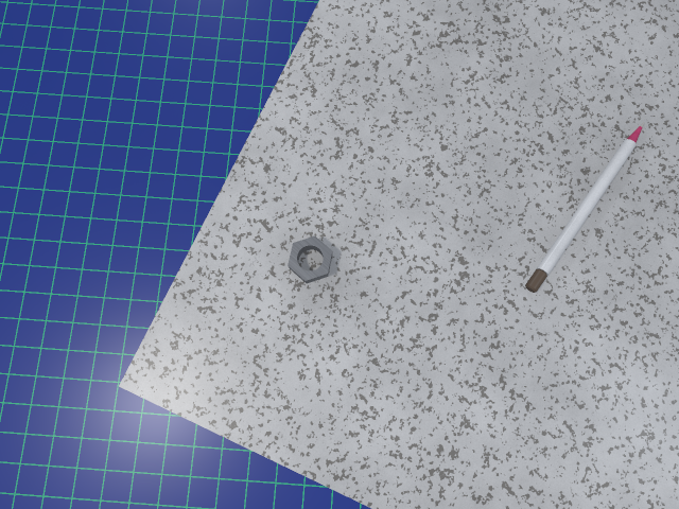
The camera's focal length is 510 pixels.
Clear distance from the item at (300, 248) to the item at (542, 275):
126 millimetres
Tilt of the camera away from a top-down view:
11 deg
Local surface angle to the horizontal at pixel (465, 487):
0 deg
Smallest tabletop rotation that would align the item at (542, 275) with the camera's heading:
35 deg
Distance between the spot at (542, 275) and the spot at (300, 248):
155 millimetres
